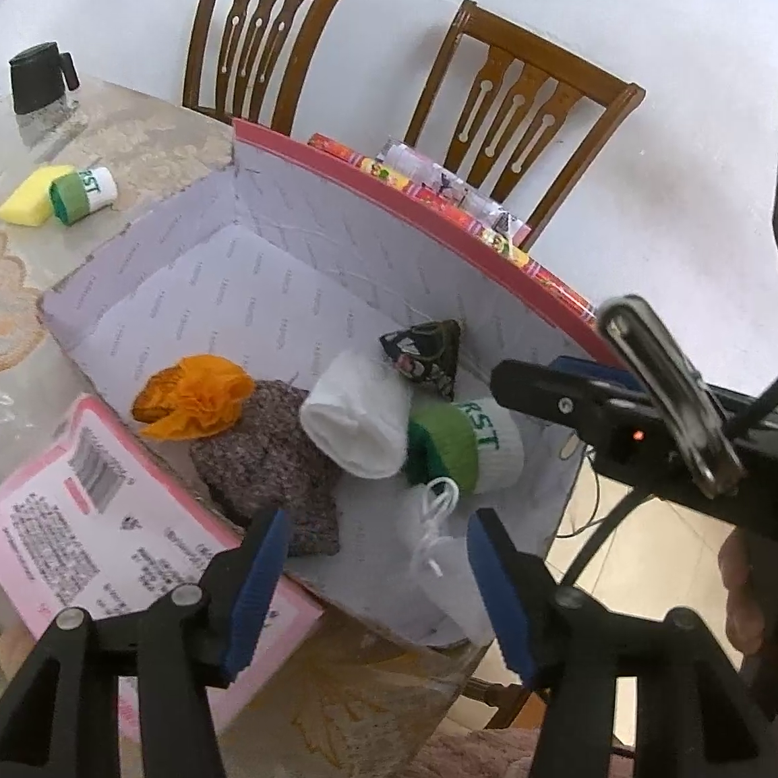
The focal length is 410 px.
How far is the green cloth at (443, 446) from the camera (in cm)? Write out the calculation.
Actual size ≈ 3.6 cm
Edges: (440, 476), (448, 405)
Apparent size = √((448 - 440)² + (476 - 405)²) = 71 px
Depth = focal length · actual size / apparent size = 410 · 3.6 / 71 = 20.8 cm
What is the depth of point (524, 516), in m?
0.203
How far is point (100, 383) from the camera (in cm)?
20.4
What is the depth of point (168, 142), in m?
0.329
